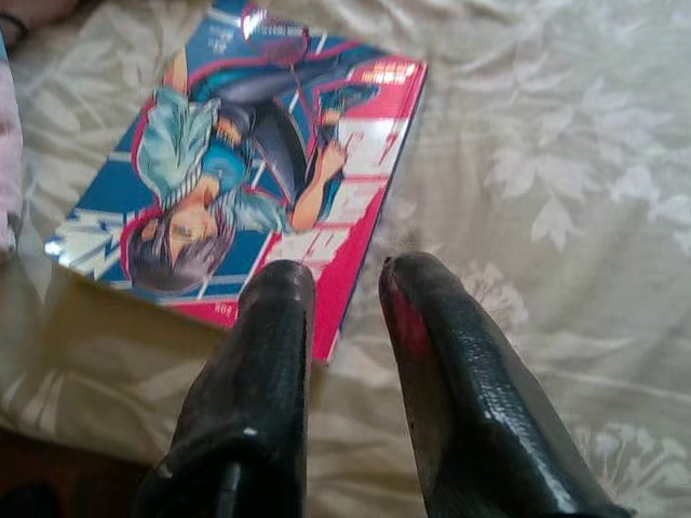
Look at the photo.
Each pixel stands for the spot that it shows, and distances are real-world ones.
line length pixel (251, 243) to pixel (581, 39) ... 0.289 metres
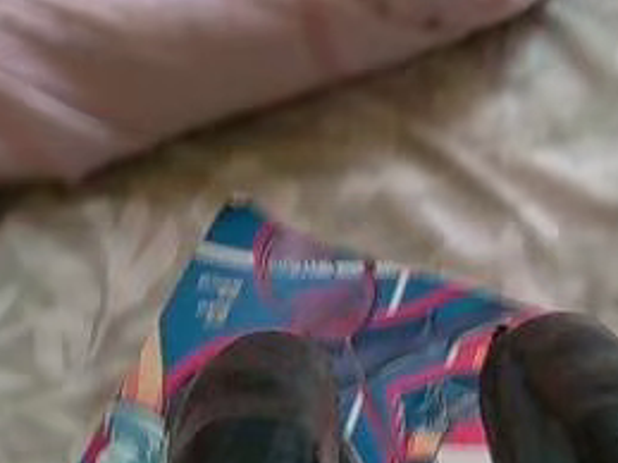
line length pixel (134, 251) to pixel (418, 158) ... 0.123 metres
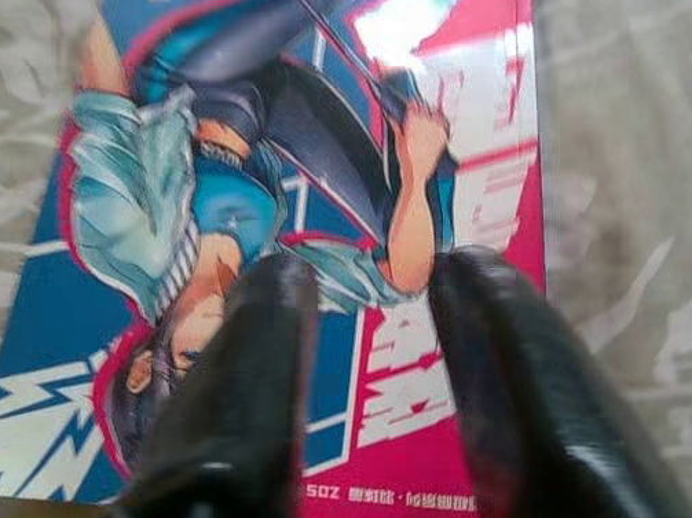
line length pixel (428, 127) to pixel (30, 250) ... 0.122 metres
